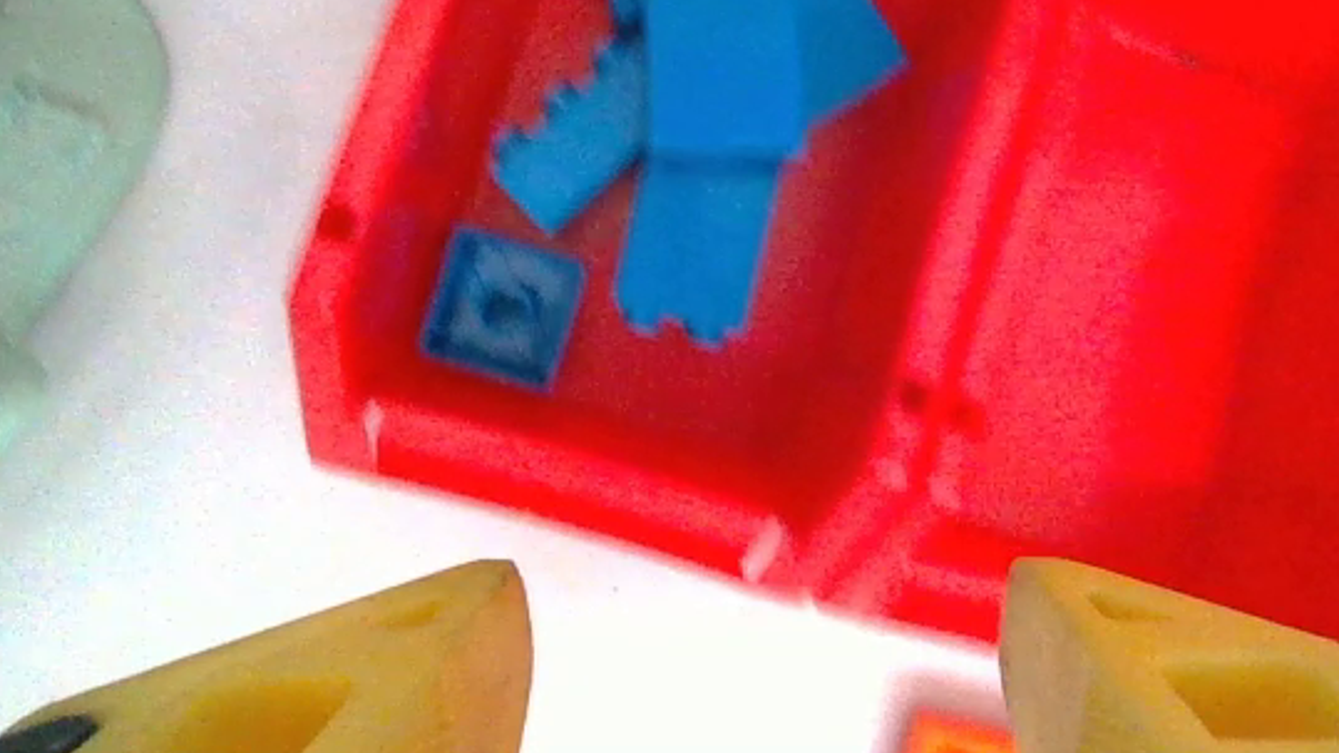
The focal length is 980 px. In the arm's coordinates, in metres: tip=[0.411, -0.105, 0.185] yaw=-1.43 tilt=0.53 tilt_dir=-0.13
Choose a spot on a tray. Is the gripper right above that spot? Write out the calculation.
Tray: at (411, 150)
Spot straight below the gripper: (668, 417)
Gap right in the picture ≈ -0.053 m
Gap up in the picture ≈ 0.060 m
Picture right, in the arm's axes = (cos(yaw), sin(yaw)) = (cos(-1.43), sin(-1.43)) = (0.140, -0.990)
Picture up, in the arm's axes = (-sin(yaw), cos(yaw)) = (0.990, 0.140)
Move = gap right · picture right + gap up · picture up = -0.053 · (0.140, -0.990) + 0.060 · (0.990, 0.140) = (0.052, 0.061) m
New position = tip + move = (0.411, -0.105) + (0.052, 0.061) = (0.463, -0.044) m
Length of the move = √(0.052² + 0.061²) = 0.080 m
Lined up (within 0.02 m)? 0.080 ≥ 0.02, so no
